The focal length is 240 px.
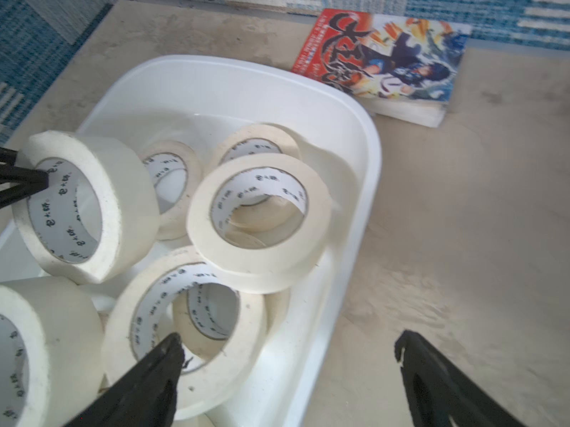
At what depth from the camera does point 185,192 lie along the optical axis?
0.956 ft

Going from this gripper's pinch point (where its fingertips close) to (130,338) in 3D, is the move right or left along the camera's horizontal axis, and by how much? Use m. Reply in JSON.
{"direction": "left", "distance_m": 0.117}

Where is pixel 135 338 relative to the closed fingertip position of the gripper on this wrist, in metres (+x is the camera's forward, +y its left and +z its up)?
(0.092, 0.117, -0.039)

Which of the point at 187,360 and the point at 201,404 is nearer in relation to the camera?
the point at 201,404

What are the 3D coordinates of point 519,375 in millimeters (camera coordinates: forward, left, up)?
(199, -200, -129)

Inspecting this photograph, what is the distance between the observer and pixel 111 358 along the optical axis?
6.79 inches

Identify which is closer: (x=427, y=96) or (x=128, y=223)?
(x=128, y=223)

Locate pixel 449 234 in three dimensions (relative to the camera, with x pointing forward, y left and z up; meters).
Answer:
(0.244, -0.171, -0.020)

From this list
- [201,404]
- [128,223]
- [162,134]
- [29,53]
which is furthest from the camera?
[29,53]

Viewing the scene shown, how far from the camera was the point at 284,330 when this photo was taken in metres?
0.254

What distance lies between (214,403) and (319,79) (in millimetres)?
342

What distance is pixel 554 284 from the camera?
8.32 inches

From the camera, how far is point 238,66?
0.878 ft

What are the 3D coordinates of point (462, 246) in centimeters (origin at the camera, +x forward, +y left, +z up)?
(23.8, -18.0, -3.2)

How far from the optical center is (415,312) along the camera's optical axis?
23.1 cm

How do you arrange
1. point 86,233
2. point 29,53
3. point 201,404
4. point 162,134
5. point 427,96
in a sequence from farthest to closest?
point 29,53 > point 162,134 > point 427,96 > point 86,233 > point 201,404

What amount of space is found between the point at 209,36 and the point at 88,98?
0.250 meters

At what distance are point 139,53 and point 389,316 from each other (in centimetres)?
58.8

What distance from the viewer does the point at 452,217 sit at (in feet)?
0.814

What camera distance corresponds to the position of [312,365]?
0.164m

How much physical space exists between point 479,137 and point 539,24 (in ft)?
0.558

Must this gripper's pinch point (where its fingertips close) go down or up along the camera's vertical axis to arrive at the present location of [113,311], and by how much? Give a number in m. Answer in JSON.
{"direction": "down", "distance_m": 0.021}

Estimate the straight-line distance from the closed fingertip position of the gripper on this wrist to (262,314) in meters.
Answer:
0.095

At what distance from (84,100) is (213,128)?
29.5 cm

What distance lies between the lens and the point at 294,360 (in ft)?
0.796

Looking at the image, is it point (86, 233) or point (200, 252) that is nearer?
point (200, 252)

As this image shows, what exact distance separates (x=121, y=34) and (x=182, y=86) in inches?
12.64
